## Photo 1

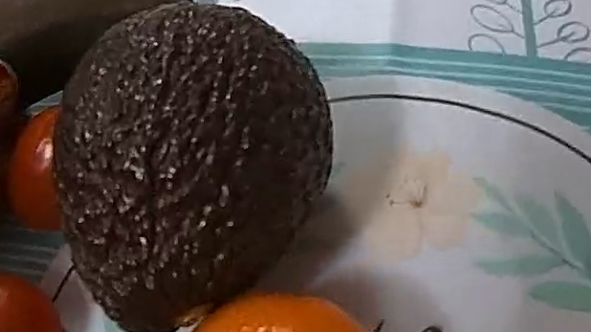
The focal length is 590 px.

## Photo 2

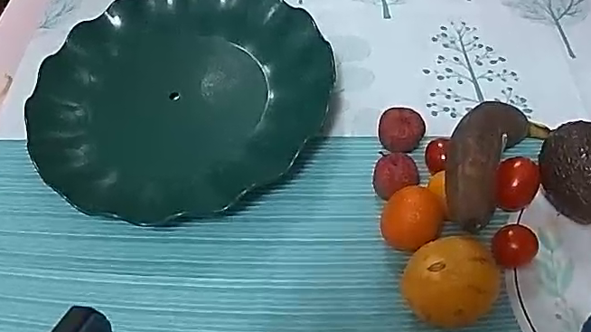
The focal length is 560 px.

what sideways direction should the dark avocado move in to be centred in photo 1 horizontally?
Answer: right
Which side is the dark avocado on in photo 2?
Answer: right
